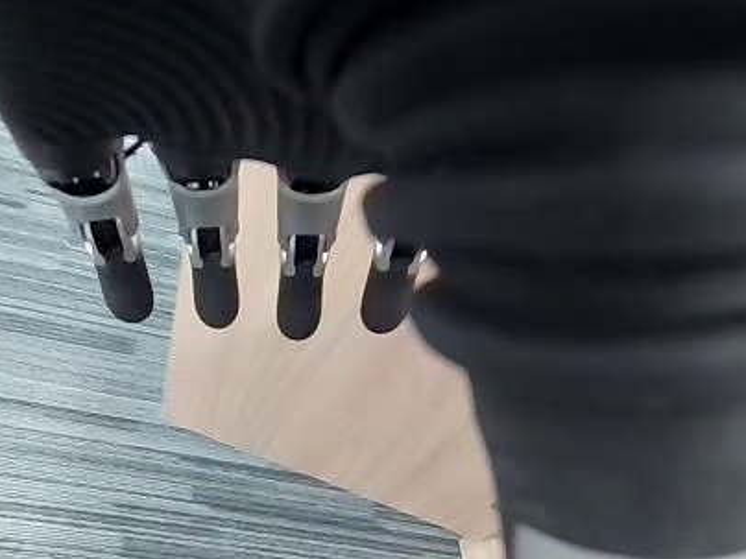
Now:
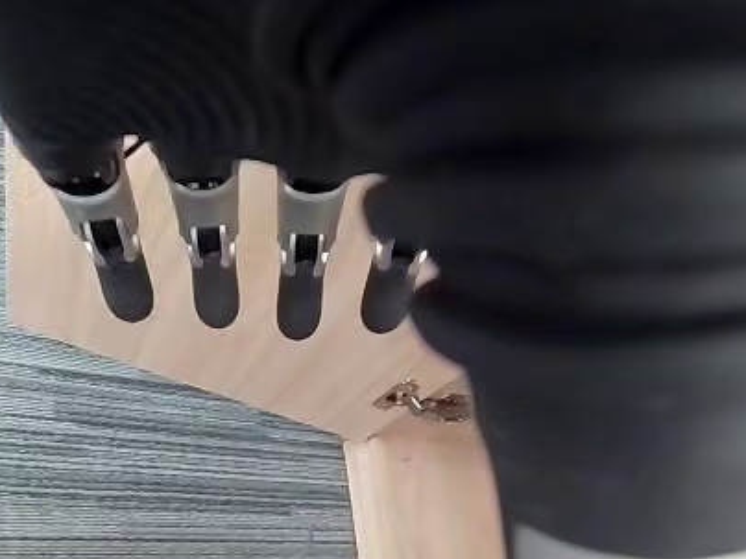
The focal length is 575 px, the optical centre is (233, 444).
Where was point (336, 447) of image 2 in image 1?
[452, 542]
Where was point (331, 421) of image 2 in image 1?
[448, 517]
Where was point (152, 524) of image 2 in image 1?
out of view
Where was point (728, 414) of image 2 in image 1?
on the gripper
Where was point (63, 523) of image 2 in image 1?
out of view
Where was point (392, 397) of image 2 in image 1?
hidden
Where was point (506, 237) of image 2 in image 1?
on the gripper
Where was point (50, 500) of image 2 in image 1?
out of view
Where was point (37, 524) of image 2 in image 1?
out of view
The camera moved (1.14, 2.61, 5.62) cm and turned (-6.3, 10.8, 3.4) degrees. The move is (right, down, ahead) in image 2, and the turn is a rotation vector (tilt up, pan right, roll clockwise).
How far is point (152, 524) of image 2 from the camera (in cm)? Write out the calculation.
In image 1: out of view, so can't triangulate
Estimated depth ≈ 54.5 cm
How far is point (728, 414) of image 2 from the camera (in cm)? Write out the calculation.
In image 1: it moves with the camera, so can't triangulate
Estimated depth ≈ 5.0 cm
